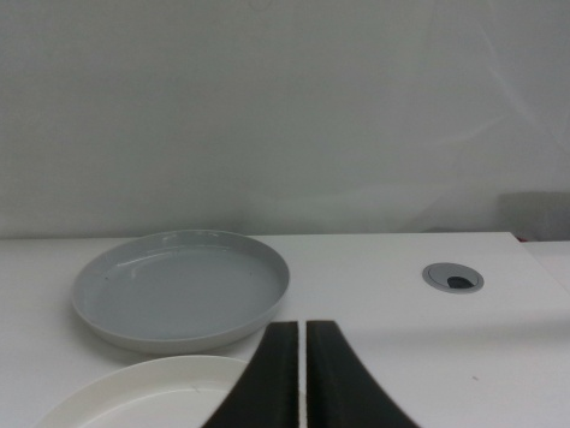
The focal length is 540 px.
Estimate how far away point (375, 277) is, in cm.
52.5
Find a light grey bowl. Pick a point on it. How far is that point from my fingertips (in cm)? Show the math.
Where the fingertips would meet: pixel (314, 360), depth ≈ 11.9 cm
Light grey bowl: pixel (183, 289), depth ≈ 49.4 cm
Ahead = object depth - fingertip depth = 49.4 - 11.9 = 37.5 cm
Right of the fingertips ≈ -9.8 cm
Down from the fingertips ≈ 3.5 cm
Total distance = √(ahead² + right² + down²) = √(37.5² + (-9.8)² + 3.5²) = 38.9 cm
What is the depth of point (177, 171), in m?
0.58
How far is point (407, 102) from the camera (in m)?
0.59
